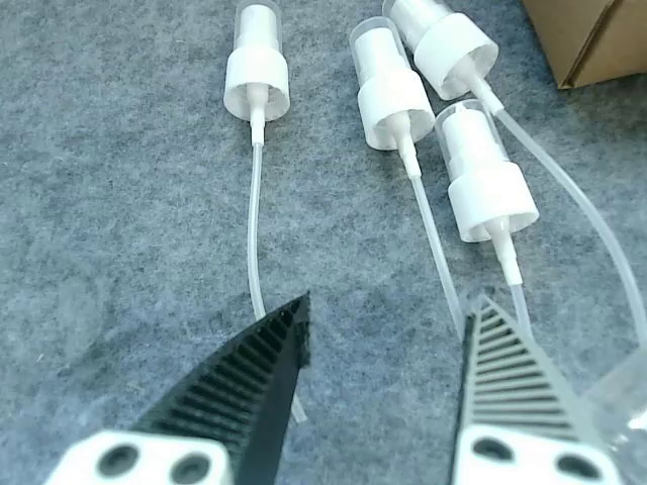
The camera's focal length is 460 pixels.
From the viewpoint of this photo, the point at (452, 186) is 14.4 cm away.
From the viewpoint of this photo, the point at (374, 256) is 15.4 cm away.
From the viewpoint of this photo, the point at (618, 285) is 14.0 cm away.
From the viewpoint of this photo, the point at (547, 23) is 15.7 cm away.
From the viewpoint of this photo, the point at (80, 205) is 17.5 cm away.
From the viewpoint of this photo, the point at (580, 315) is 13.9 cm away.
